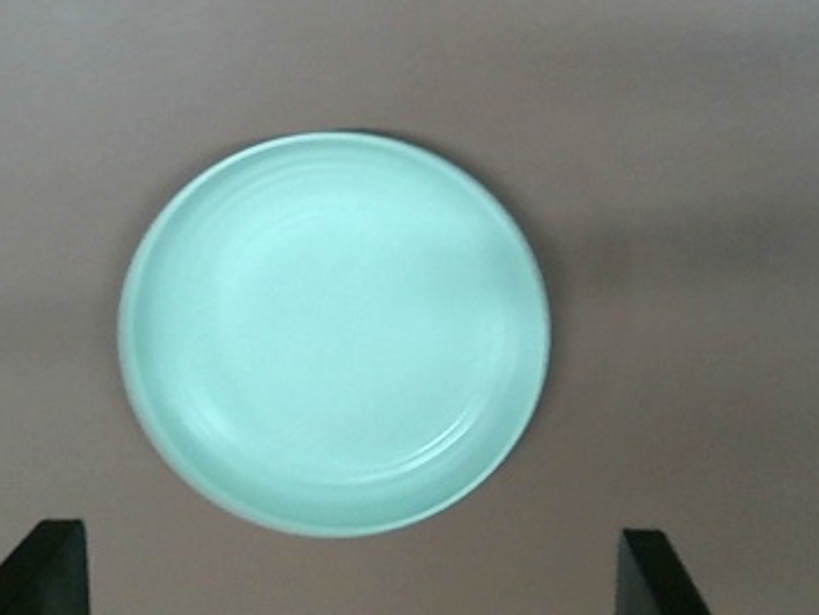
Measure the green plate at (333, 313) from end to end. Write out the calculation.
Physical size ≈ 20.1 cm
Opposite edges: (119, 334), (547, 334)
Apparent size = 547 − 119 = 428 px
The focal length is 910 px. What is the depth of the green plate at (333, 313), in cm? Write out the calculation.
Distance = focal length × physical size ÷ apparent size = 910 × 20.1 ÷ 428 = 42.7 cm
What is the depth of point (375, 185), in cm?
43.0
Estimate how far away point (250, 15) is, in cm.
41.9
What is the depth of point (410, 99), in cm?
42.9
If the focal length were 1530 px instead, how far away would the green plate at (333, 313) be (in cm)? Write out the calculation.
Distance = focal length × physical size ÷ apparent size = 1530 × 20.1 ÷ 428 = 71.9 cm
